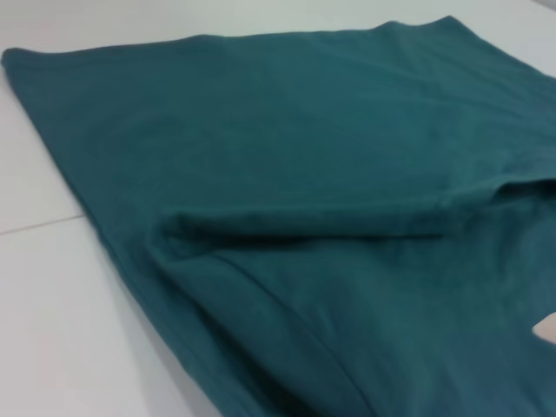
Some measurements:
Operator: Along the camera's depth axis, how much farther is the point at (63,36) than the point at (51,145)? A rough figure will do. Reply in plain English.
Robot: Close to 130 mm.
Operator: Tell me the distance from the camera to the shirt located at (331,173). A rough figure will do. Reply in plain English.
Robot: Roughly 371 mm.
Operator: Which object has the greater depth, the point at (357,253) or the point at (546,74)? Reply in plain English.
Robot: the point at (546,74)
Operator: I'd like to know the distance between the shirt located at (331,173) and the point at (417,268). A rough figure will do. Reply in plain English.
Robot: About 98 mm apart.
Operator: What's the distance to the point at (417,268) from the camera position? A rough figure will do. Reply in plain English.
Robot: Maybe 306 mm.
Operator: What's the distance to the point at (362,52) from the camera position? A rough figure will do. Reply in plain English.
Robot: It's about 551 mm away.
